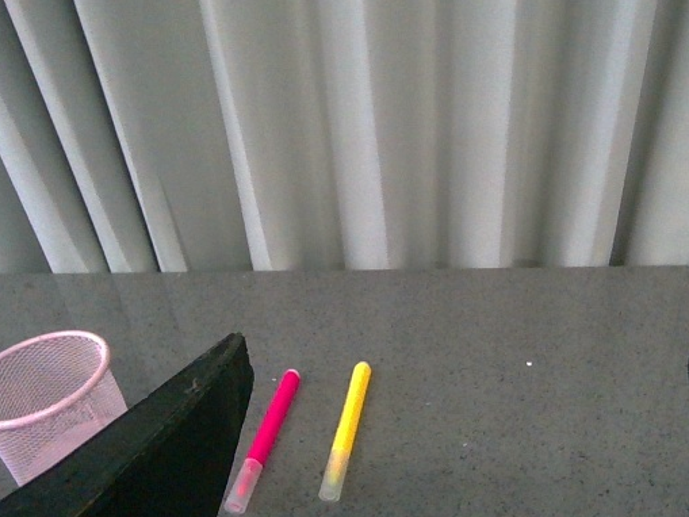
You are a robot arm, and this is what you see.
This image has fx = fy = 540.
State the lateral offset of the pink pen at (257, 455) with respect to the gripper tips. In cm, please.
Answer: left 13.2
How much further along its pointing direction must the tool tip go to reach the level of the pink pen at (257, 455) (cm)? Number only.
Answer: 19.3
Measure how far the pink pen at (257, 455) sits above or below the gripper's centerline in the wrist view. In cm, please.
Answer: down 28.4
